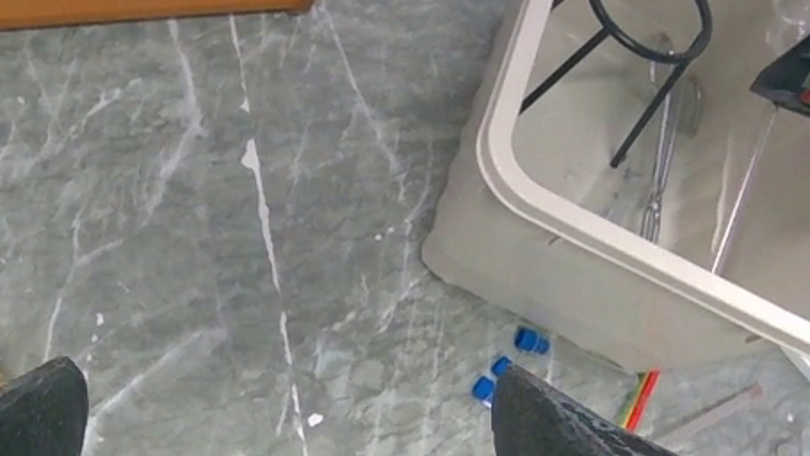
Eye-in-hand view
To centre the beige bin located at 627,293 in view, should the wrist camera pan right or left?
Right.
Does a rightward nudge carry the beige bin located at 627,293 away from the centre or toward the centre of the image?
Away from the centre.
